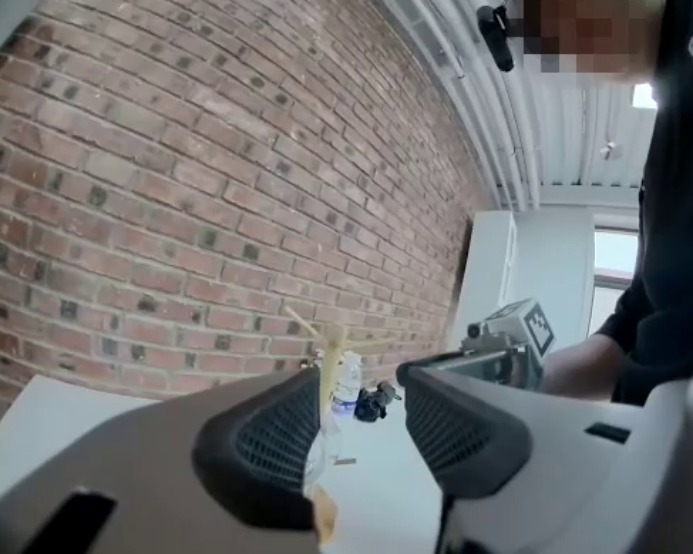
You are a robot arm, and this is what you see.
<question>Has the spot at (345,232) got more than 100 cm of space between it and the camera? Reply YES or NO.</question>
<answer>NO</answer>
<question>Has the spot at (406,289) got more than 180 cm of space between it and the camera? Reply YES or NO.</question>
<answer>NO</answer>
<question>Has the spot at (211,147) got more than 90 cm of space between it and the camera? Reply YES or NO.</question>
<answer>NO</answer>
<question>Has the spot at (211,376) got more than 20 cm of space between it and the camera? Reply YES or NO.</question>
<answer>YES</answer>
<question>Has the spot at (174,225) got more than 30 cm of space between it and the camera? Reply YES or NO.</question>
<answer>YES</answer>
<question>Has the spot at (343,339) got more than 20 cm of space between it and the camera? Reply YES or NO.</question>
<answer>YES</answer>
